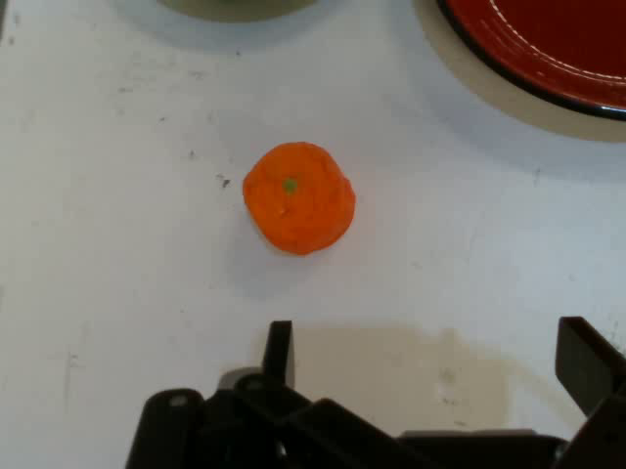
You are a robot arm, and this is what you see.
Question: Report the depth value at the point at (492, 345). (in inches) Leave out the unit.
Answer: 13.2

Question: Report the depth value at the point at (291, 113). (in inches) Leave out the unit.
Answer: 14.7

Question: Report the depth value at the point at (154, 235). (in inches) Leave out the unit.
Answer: 15.1

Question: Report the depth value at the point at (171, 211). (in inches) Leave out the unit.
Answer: 15.1

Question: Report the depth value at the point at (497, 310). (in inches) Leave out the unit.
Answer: 13.3

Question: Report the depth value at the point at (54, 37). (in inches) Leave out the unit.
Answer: 16.4

